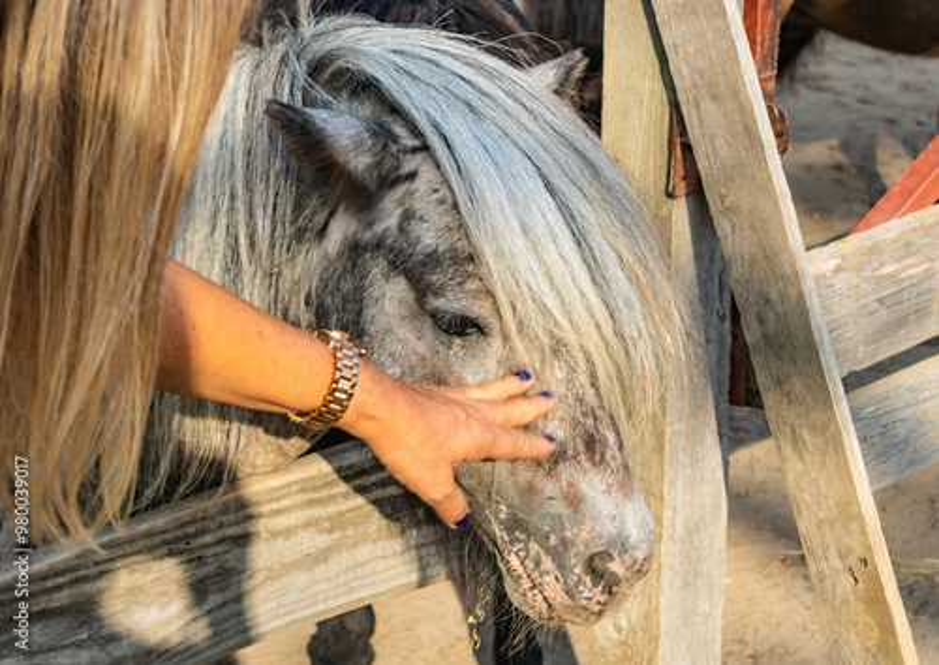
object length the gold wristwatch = 6.5 centimeters
